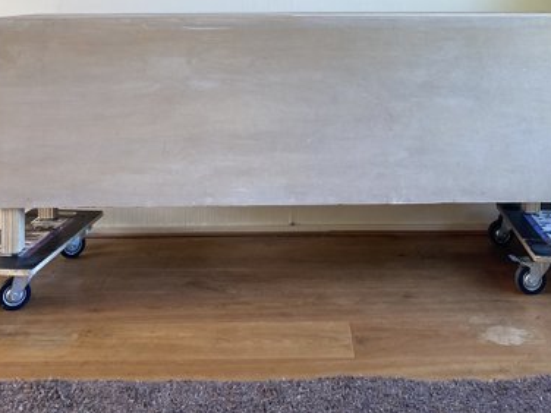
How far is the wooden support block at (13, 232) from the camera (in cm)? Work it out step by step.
Endpoints: (11, 208), (11, 256)
Real size ≈ 11.8 cm
Size in the image = 256 - 208 = 48 px
Focal length ≈ 690 px
Depth = focal length * real size / size in the image = 690 * 11.8 / 48 = 169.6 cm
